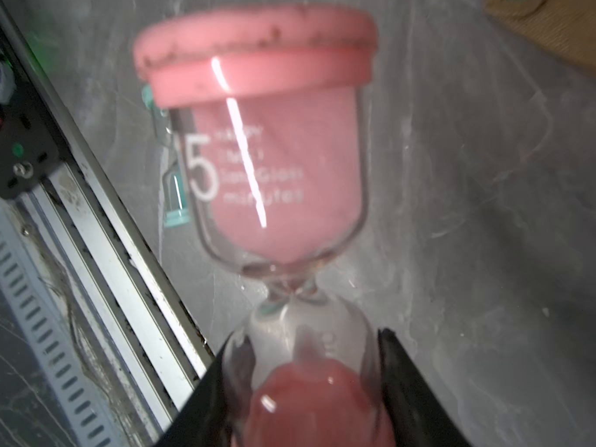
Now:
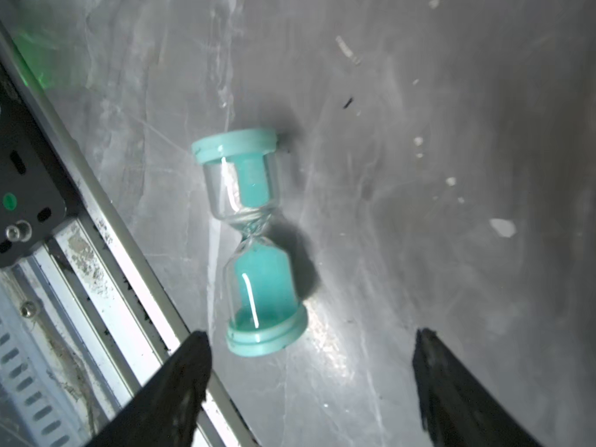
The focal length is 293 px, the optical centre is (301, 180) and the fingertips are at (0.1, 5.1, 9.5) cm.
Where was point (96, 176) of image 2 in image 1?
[81, 132]
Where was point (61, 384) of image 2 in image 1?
[47, 285]
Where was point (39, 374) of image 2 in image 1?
[31, 280]
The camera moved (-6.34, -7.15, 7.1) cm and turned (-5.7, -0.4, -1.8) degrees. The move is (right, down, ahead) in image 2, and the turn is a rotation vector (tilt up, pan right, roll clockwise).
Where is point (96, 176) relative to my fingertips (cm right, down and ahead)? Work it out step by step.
Match in image 1: (81, 132)
Lens distortion: small
Without the rotation = (81, 132) rotated by (5.7, 0.4, 1.8) degrees = (81, 95)
Shift in y = 95 - 176 = -81 px
Pixels from centre = 95 - 180 = -85 px
Depth = (focal length * move down - pixels from centre * move ahead) / shift = (293 * (-7.15) - (-85) * 7.1) / (-81) = (-2094.95 - (-603.5)) / (-81) = -1491.45 / (-81) = 18.4 cm
Right of the camera = (x - centre x) * depth / focal length = (96 - 301) * 18.4 / 293 = -12.9 cm
Down from the camera = (y - centre y) * depth / focal length = (176 - 180) * 18.4 / 293 = -0.3 cm
Offset = (right, down, depth) - fingertips = (-12.9, -0.3, 18.4) - (0.1, 5.1, 9.5) = (-13.0, -5.4, 8.9) cm
Between the fingers? no
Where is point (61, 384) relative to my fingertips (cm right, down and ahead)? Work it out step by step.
Match in image 1: (47, 285)
Lens distortion: small
Without the rotation = (47, 285) rotated by (5.7, 0.4, 1.8) degrees = (55, 245)
Shift in y = 245 - 384 = -139 px
Pixels from centre = 245 - 180 = 65 px
Depth = (focal length * move down - pixels from centre * move ahead) / shift = (293 * (-7.15) - 65 * 7.1) / (-139) = (-2094.95 - 461.5) / (-139) = -2556.45 / (-139) = 18.4 cm
Right of the camera ~ -15.2 cm
Down from the camera ~ 12.0 cm
Offset = (right, down, depth) - fingertips = (-15.2, 12.0, 18.4) - (0.1, 5.1, 9.5) = (-15.3, 6.9, 8.9) cm
Between the fingers? no
